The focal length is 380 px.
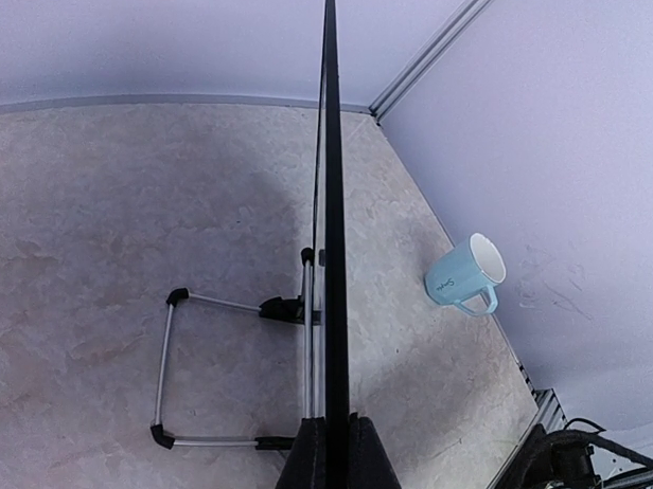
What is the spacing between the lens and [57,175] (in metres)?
0.342

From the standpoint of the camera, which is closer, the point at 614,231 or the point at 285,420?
the point at 285,420

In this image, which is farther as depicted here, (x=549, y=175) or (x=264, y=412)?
(x=549, y=175)

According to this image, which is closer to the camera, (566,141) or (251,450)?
(251,450)

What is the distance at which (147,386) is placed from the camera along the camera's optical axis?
0.979 feet

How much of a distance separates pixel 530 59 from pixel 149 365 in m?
0.759

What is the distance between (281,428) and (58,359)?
226 millimetres

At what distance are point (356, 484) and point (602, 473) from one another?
0.556m

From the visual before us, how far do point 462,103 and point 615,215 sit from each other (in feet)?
1.229

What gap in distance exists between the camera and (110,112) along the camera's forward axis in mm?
420

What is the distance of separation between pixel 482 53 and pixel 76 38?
701 mm

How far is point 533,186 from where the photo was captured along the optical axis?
0.627m

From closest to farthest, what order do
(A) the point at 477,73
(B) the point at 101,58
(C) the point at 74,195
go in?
(C) the point at 74,195 → (B) the point at 101,58 → (A) the point at 477,73

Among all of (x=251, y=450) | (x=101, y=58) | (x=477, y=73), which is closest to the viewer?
(x=251, y=450)

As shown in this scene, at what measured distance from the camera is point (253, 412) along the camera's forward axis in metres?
0.341

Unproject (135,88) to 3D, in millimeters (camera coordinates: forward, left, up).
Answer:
(471, 282, 231)

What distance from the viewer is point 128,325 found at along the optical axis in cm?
31.7

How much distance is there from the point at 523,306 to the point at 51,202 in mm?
799

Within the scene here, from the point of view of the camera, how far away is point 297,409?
0.366 metres

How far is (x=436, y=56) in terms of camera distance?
0.707 metres

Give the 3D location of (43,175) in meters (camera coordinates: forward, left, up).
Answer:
(0.330, 0.315, 0.078)

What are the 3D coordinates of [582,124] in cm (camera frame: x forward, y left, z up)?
(53.0, -45.1, 21.3)

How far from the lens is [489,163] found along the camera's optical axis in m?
0.687
